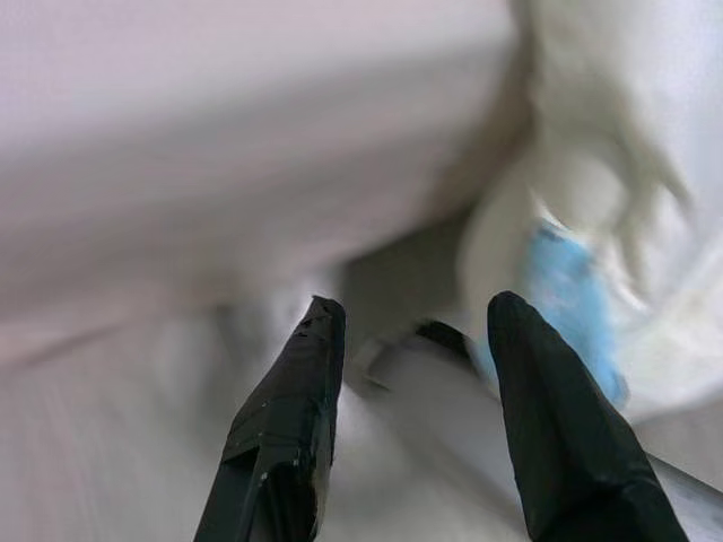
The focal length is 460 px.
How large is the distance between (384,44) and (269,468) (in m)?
0.166

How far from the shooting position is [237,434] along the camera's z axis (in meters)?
0.069

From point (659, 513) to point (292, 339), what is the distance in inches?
2.43

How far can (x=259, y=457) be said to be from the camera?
0.205 feet

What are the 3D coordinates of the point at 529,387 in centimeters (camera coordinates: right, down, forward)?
(2.7, 2.0, 7.9)

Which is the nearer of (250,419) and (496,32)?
(250,419)

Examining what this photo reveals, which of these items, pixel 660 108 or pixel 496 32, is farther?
pixel 496 32

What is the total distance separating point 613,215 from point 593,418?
132 mm

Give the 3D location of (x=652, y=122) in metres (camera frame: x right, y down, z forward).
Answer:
(0.094, -0.049, 0.153)

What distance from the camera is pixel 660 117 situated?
0.151 meters

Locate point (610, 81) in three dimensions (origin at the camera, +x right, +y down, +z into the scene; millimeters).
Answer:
(83, -64, 159)

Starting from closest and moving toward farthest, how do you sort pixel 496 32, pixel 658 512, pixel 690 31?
pixel 658 512
pixel 690 31
pixel 496 32

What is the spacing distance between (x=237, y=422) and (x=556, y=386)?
50 millimetres

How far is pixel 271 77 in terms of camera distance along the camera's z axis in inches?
6.88

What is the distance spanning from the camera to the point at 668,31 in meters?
0.143

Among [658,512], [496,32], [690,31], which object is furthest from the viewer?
[496,32]

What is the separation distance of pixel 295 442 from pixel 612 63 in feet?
0.527

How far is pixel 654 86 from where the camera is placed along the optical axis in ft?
0.491

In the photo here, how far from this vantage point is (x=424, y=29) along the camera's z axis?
0.597ft

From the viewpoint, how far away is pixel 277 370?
0.080 meters

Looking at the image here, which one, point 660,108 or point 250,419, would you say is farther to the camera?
point 660,108

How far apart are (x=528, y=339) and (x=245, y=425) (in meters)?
0.051

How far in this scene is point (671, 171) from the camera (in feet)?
0.508
